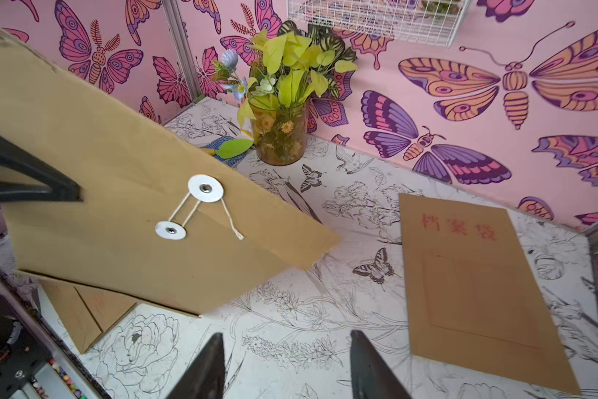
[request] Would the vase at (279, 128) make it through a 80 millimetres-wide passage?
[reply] No
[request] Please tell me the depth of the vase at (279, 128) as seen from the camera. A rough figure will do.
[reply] Approximately 600 millimetres
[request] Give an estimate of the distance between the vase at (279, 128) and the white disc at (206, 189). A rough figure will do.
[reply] Approximately 454 millimetres
